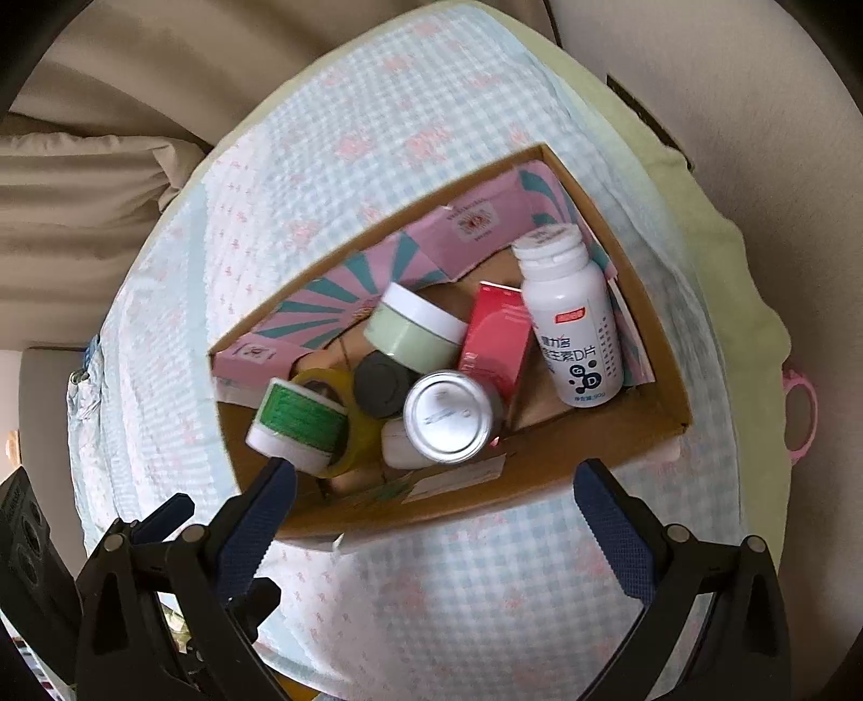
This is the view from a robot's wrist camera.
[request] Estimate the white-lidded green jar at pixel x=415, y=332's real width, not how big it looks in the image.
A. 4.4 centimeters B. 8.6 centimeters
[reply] A
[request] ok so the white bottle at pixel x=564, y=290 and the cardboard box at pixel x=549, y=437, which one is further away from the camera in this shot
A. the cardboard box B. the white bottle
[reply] A
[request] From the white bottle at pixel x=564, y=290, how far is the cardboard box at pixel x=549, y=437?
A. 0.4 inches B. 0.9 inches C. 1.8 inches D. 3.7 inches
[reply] D
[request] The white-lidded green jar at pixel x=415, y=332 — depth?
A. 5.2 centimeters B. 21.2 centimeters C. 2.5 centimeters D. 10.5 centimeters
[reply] B
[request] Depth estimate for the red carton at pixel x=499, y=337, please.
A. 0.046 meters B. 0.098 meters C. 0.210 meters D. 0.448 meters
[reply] C
